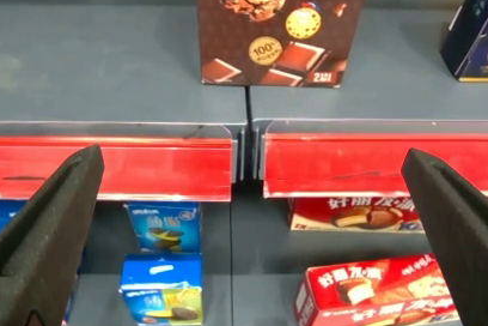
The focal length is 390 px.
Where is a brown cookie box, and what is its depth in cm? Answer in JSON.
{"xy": [299, 59], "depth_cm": 22.4}
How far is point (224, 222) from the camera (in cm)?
61.5
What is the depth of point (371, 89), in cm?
23.8
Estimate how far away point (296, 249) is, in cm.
58.6
